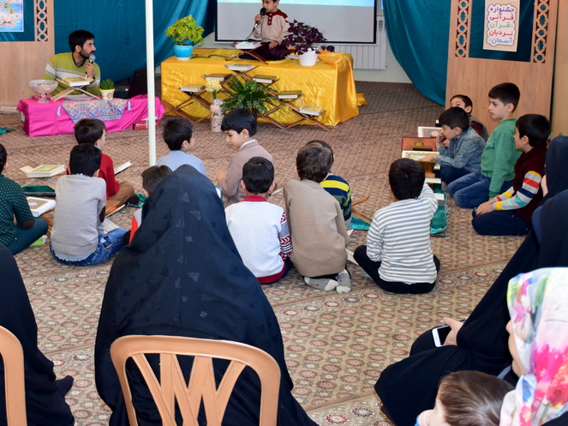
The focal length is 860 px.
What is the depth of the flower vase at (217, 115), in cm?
800.8
